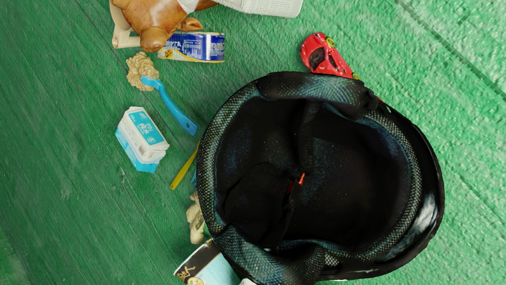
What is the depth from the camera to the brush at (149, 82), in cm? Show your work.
Edges: (136, 53), (193, 135)
True span parallel to the image plane ~ 20.4 cm
Span in pixels = sqrt((193 - 136)**2 + (135 - 53)**2) = 100 px
Focal length ~ 360 px
Depth = focal length * true span / span in pixels = 360 * 20.4 / 100 = 73.4 cm
